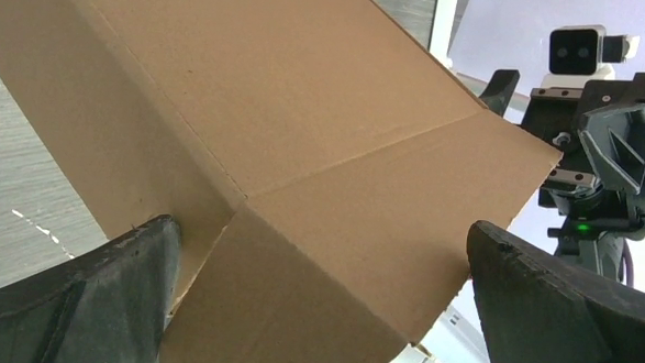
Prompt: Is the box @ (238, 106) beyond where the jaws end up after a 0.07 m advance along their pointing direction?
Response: nope

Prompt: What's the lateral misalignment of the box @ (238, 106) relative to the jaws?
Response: 0.028 m left

